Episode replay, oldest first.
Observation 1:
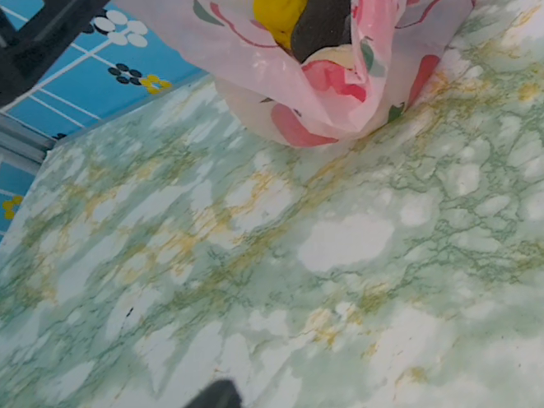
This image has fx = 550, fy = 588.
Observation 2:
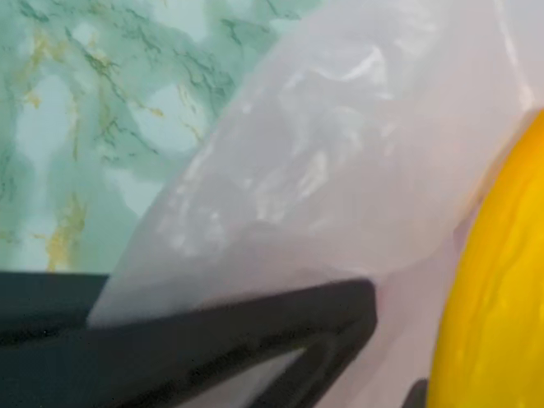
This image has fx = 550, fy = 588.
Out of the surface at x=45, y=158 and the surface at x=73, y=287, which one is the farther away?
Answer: the surface at x=45, y=158
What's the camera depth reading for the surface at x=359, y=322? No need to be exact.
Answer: 13 cm
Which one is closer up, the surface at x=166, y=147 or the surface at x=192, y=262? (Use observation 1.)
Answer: the surface at x=192, y=262
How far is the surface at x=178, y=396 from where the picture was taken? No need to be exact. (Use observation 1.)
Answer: 45 cm
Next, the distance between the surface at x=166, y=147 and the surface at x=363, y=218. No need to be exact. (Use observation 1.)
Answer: 30 cm
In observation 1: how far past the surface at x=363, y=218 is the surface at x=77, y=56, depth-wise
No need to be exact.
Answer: 38 cm
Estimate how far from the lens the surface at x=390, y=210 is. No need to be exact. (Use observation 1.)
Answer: 38 cm
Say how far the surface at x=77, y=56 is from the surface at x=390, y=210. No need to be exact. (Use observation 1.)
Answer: 52 cm
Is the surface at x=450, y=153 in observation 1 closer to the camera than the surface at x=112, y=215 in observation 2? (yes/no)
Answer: no
